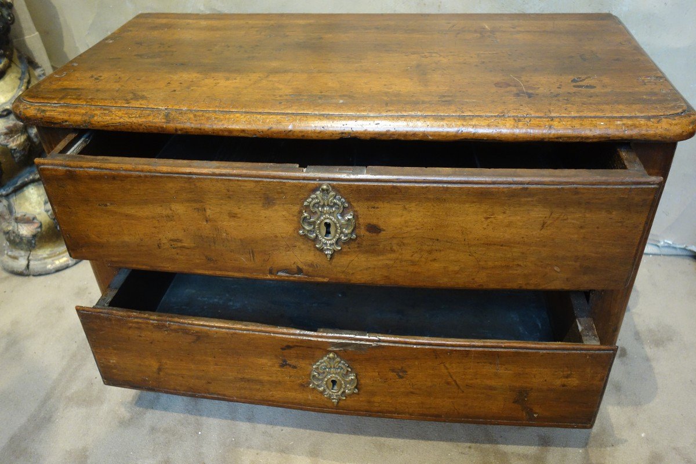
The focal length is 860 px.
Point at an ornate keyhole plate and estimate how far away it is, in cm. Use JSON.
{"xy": [327, 220], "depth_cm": 131.6}
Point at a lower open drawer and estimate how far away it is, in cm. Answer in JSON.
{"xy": [354, 349], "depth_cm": 140.6}
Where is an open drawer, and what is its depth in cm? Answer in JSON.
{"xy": [375, 218], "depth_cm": 131.2}
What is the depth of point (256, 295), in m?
1.70
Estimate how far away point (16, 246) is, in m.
2.01
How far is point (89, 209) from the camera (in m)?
1.37
